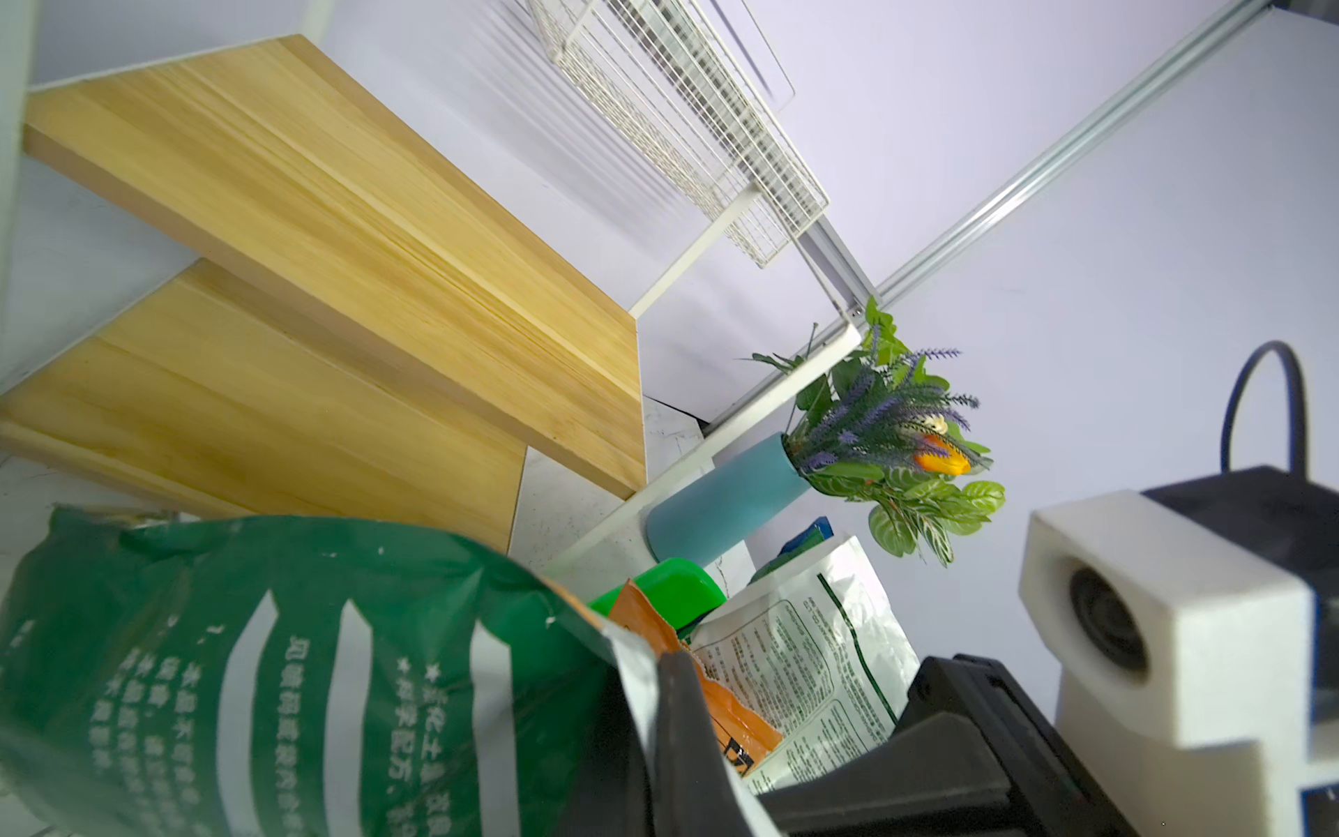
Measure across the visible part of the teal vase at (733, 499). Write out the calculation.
Actual size ≈ 21.1 cm
Endpoints: (653, 554), (790, 461)
Size in pixels = √((790 − 653)² + (554 − 461)²) = 166 px
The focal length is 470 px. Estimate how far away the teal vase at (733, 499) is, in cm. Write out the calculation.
Depth = focal length × actual size ÷ size in pixels = 470 × 21.1 ÷ 166 = 59.7 cm
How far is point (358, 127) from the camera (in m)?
0.286
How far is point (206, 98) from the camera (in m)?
0.213
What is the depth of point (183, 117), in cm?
19.8
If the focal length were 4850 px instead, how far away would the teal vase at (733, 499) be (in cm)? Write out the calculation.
Depth = focal length × actual size ÷ size in pixels = 4850 × 21.1 ÷ 166 = 616.5 cm
